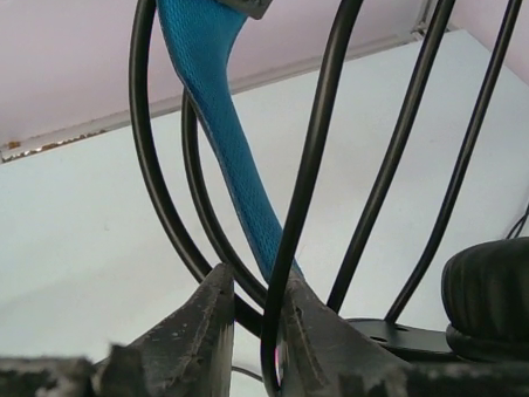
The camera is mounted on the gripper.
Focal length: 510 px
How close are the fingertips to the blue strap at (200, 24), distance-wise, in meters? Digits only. 0.084
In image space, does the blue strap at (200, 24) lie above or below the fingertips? above
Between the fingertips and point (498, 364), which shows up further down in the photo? point (498, 364)
